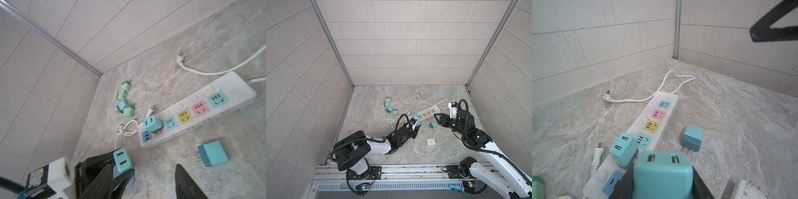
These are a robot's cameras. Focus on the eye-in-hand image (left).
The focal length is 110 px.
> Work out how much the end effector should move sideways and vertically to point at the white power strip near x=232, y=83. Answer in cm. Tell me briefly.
Roughly 20.9 centimetres to the right and 1.6 centimetres up.
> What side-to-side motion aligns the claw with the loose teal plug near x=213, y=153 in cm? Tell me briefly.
14.9 centimetres to the right or so.
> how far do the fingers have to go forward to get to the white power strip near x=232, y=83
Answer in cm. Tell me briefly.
19.5 centimetres more.
